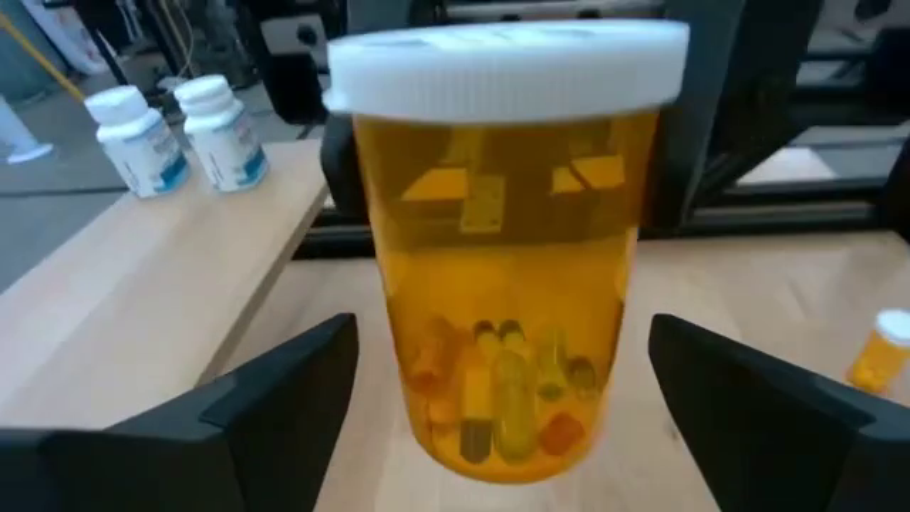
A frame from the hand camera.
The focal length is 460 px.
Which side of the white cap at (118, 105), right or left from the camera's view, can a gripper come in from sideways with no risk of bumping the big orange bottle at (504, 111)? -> left
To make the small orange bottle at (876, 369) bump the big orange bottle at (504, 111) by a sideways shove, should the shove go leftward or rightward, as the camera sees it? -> leftward
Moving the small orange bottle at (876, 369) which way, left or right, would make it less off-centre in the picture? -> left
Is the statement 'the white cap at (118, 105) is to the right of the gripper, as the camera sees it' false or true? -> false
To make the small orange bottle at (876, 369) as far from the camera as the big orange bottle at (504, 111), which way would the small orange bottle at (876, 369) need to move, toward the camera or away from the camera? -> toward the camera
